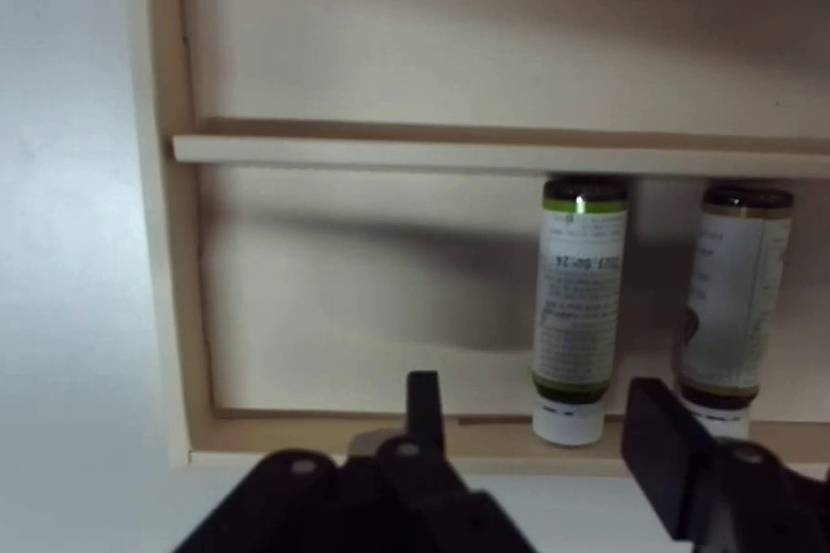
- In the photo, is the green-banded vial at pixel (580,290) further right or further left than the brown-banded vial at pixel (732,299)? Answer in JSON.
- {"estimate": "left"}
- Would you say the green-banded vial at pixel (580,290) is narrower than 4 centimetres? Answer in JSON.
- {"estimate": true}
